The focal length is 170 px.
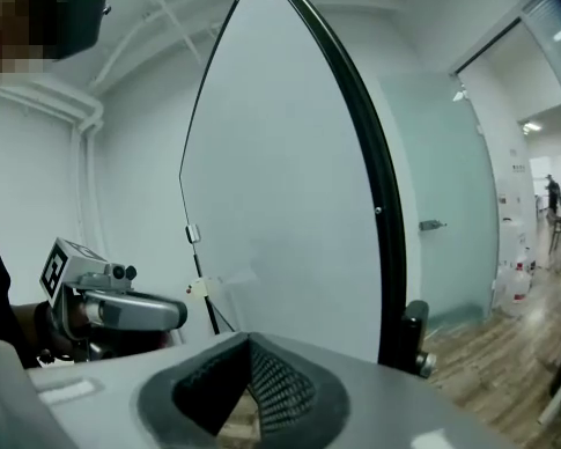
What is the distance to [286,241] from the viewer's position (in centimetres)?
27.1

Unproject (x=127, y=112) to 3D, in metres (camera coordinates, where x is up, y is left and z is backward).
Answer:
(1.281, 1.559, -1.308)

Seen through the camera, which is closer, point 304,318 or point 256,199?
point 304,318

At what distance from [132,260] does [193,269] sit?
69.6cm

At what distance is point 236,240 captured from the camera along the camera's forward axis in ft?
1.482

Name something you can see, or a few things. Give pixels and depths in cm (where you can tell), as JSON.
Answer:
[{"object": "black knob", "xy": [412, 340]}, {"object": "glass door", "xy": [457, 219]}, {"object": "whiteboard", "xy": [283, 206], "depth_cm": 26.1}]

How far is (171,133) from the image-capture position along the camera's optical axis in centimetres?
134.6

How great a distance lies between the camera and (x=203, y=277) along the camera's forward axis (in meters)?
1.118

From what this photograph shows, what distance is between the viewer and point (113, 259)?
4.175ft

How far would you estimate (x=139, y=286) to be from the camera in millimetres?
1323

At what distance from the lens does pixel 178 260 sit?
53.33 inches

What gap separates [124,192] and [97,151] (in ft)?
2.229

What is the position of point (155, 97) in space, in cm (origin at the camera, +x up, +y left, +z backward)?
(135.6, 119.9, -133.1)

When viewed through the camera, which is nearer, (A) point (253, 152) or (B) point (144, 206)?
(A) point (253, 152)

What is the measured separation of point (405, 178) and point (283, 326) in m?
1.564

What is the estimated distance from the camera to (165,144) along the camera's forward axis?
1.343 m

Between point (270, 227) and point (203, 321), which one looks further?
point (203, 321)

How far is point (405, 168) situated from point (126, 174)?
2.525m
